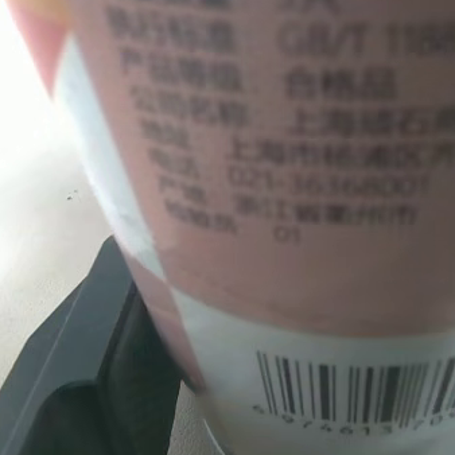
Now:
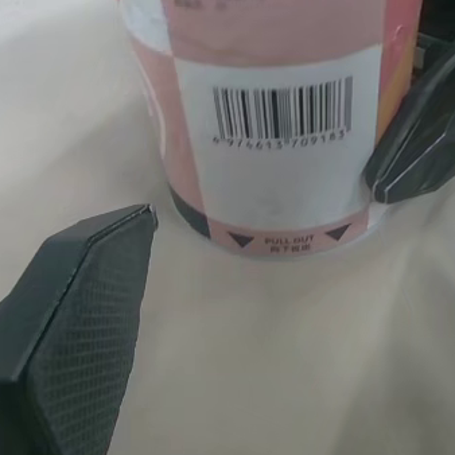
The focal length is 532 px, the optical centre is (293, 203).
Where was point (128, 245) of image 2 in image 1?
on the gripper
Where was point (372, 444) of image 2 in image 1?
out of view
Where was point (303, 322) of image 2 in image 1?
out of view
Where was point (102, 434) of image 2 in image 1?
on the gripper
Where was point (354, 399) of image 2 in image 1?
out of view
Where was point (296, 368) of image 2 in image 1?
out of view
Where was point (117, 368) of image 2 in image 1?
on the gripper
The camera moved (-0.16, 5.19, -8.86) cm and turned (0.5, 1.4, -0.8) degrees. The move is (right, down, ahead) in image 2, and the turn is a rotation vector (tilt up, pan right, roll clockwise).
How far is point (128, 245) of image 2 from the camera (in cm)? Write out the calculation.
Same point in image 1: it moves with the camera, so can't triangulate
Depth by eye ≈ 8.8 cm
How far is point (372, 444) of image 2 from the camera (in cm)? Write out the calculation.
Same point in image 1: out of view, so can't triangulate
Depth by eye ≈ 10.4 cm
